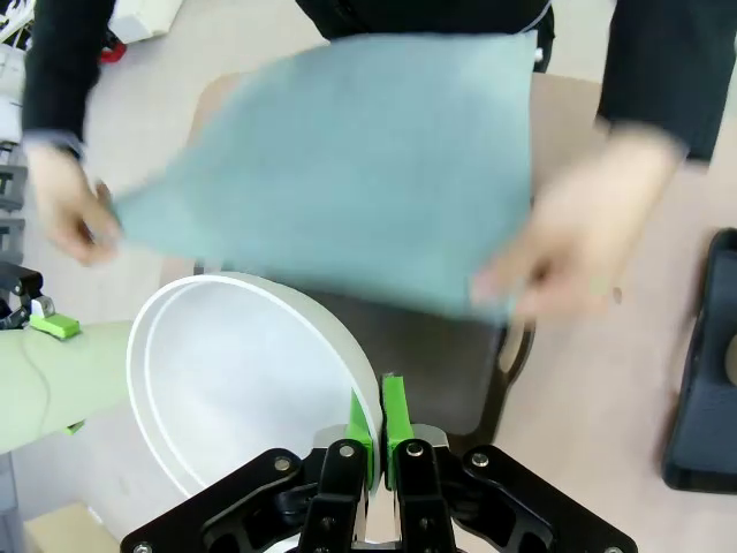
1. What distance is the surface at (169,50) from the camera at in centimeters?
I'd estimate 183 cm.
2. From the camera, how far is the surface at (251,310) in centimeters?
It's about 16 cm away.
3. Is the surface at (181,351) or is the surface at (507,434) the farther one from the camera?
The surface at (507,434).
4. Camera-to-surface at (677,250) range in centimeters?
Estimated at 37 cm.
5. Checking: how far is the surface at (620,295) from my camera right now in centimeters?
Maybe 39 cm.
